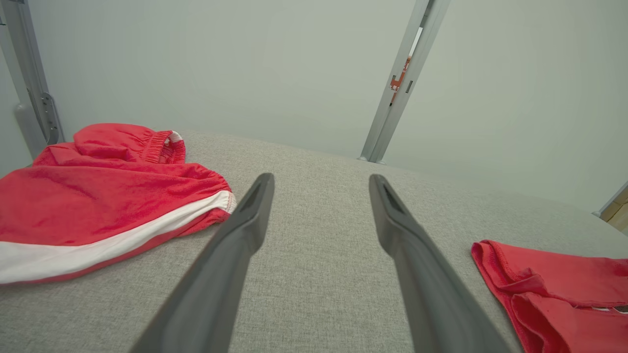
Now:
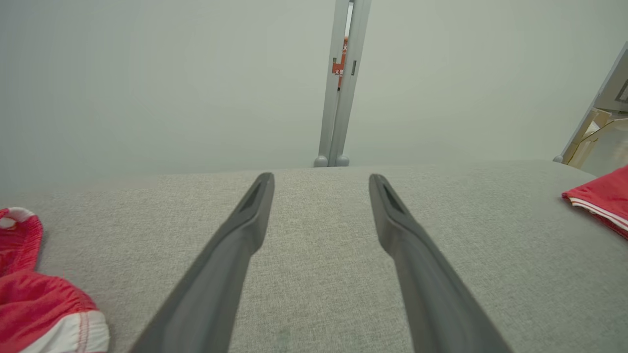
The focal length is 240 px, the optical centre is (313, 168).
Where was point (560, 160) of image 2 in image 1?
[598, 214]
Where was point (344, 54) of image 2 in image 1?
[403, 72]
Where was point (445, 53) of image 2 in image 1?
[496, 89]
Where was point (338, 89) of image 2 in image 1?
[391, 104]
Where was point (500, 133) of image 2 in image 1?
[538, 174]
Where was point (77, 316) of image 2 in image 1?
[226, 193]
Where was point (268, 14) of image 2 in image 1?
[347, 31]
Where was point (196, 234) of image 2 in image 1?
[278, 177]
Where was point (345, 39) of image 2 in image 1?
[408, 58]
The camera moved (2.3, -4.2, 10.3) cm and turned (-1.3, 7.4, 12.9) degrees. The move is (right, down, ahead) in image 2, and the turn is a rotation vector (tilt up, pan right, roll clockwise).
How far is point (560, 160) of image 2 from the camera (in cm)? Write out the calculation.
Same point in image 1: (598, 214)
Lens distortion: too large to triangulate
Depth ≈ 94.1 cm
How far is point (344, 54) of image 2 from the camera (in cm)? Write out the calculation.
Same point in image 1: (403, 72)
Lens distortion: small
With the camera's turn undone = (403, 72) rotated by (1.3, -7.4, -12.9) degrees = (347, 55)
Disparity in x = 347 - 344 = 3 px, too small to triangulate
Depth ≈ 57.3 cm
